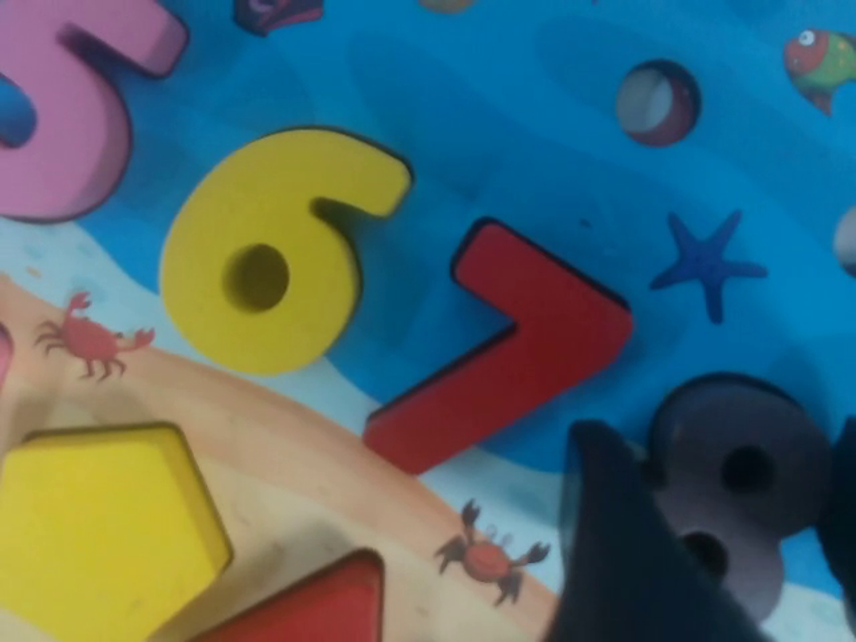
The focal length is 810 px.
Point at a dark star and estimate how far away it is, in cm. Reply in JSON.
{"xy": [700, 261], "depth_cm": 12.3}
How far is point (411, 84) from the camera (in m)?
0.122
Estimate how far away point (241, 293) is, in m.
0.123
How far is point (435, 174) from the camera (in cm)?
12.3
